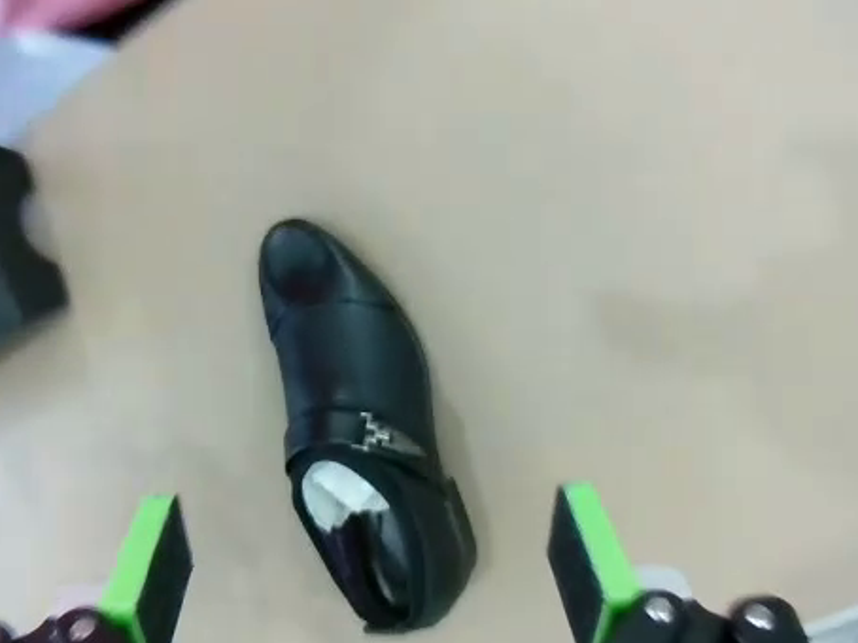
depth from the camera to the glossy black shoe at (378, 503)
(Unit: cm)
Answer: 37.6 centimetres
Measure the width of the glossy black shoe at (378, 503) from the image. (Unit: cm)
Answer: 9.1 centimetres
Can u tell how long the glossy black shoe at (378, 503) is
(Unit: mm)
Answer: 266 millimetres
